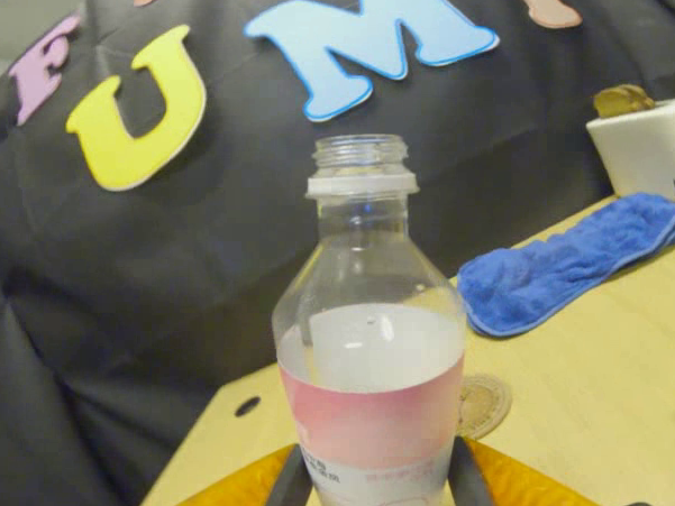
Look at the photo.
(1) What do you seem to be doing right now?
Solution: I seem to be gripping or handling an open plastic bottle at the table.
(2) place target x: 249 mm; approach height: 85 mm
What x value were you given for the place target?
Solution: 249 mm
(3) What distance is the round coaster near x=481, y=404 from the camera at?
Solution: 11.1 in
(4) How far is it from the round coaster near x=481, y=404 over to the spot at pixel x=180, y=339?
Solution: 24.0 in
(5) Find the distance between the spot at pixel x=545, y=147 and the spot at pixel x=290, y=178.
Solution: 17.7 in
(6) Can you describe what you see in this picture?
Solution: An open clear plastic bottle with a pink and white label is at the gripper above a light wooden table, with a folded blue cloth, a round coaster-like disc and part of a white container nearby, and colourful letters on a black backdrop behind.
